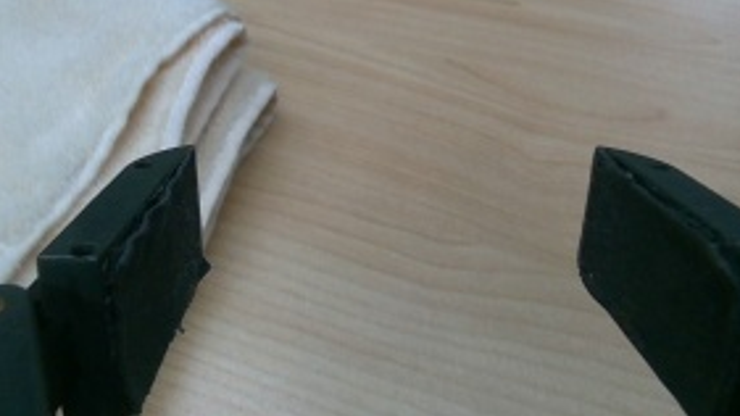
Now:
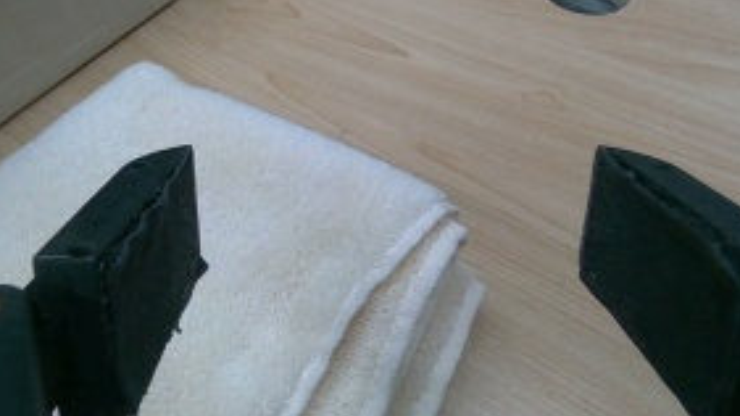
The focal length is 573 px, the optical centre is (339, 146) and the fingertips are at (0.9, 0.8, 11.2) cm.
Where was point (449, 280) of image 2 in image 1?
[239, 75]
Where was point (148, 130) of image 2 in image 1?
out of view
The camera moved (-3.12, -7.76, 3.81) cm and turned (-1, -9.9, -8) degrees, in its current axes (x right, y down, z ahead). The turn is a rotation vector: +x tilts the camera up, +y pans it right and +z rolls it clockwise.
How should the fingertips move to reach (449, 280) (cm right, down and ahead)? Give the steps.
Match in image 1: (239, 75)
Lens distortion: small
Without the rotation = (239, 75) rotated by (1, 9.9, 8) degrees = (350, 60)
Parallax in y = 60 - 280 = -220 px
Pixels from centre = 60 - 146 = -86 px
Depth = (focal length × move down - pixels from centre × move ahead) / parallax = (573 × (-7.76) - (-86) × 3.81) / (-220) = (-4446.48 - (-327.66)) / (-220) = -4118.82 / (-220) = 18.7 cm
Right of the camera = (x - centre x) × depth / focal length = (449 - 339) × 18.7 / 573 = 3.6 cm
Down from the camera = (y - centre y) × depth / focal length = (280 - 146) × 18.7 / 573 = 4.4 cm
From the fingertips = (right, down, depth) - fingertips = (3.6, 4.4, 18.7) - (0.9, 0.8, 11.2) = (2.7, 3.6, 7.5) cm
Between the fingers? no
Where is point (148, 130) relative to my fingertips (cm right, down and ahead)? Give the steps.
Match in image 1: out of view, so can't triangulate
Depth by eye ≈ 20.2 cm
Right of the camera = (x - centre x) × depth / focal length = (148 - 339) × 20.2 / 573 = -6.7 cm
Down from the camera = (y - centre y) × depth / focal length = (130 - 146) × 20.2 / 573 = -0.6 cm
From the fingertips = (right, down, depth) - fingertips = (-6.7, -0.6, 20.2) - (0.9, 0.8, 11.2) = (-7.6, -1.4, 9.0) cm
Between the fingers? no
